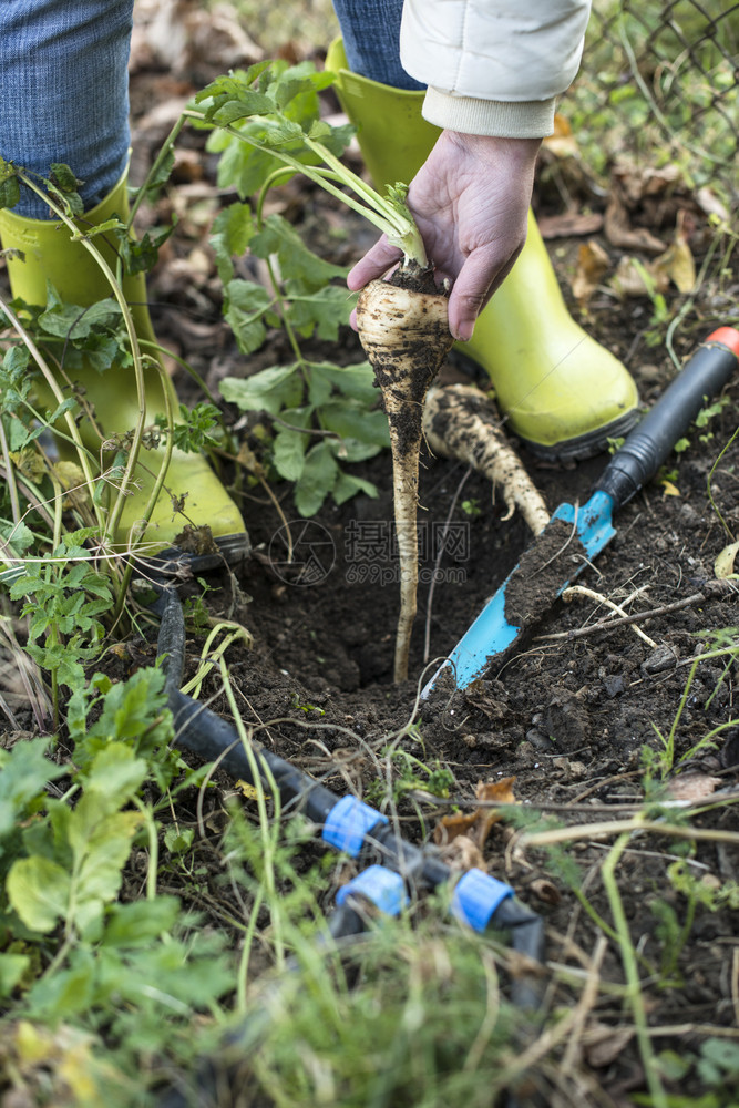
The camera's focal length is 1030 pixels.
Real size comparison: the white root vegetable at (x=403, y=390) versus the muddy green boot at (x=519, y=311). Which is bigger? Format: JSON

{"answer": "muddy green boot"}

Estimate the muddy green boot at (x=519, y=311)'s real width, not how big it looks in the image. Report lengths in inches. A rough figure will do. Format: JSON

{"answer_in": 4}

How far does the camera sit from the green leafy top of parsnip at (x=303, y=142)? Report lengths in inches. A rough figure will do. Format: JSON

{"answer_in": 27}

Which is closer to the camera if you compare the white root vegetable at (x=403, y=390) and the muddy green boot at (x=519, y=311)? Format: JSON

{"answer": "white root vegetable"}

